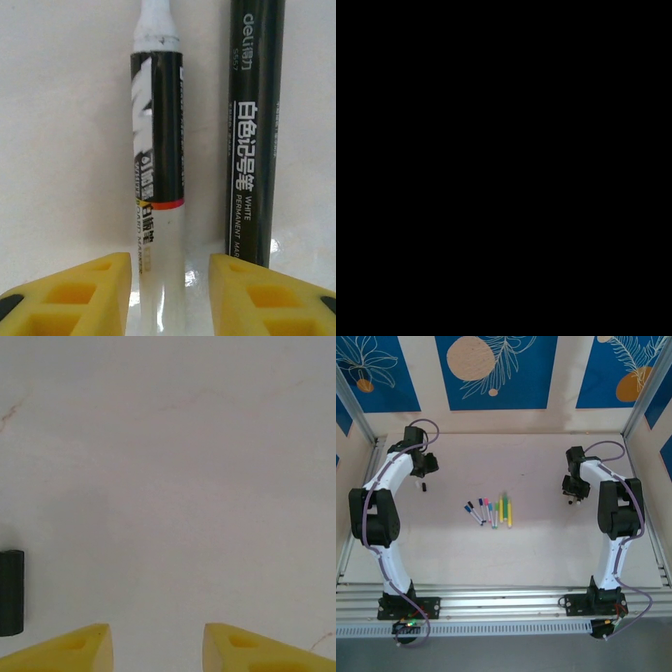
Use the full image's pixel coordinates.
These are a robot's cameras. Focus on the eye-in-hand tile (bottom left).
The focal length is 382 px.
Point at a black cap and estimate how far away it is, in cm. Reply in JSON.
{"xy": [7, 592], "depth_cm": 17.2}
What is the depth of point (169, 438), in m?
0.200
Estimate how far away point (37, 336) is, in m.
0.188
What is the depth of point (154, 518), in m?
0.197
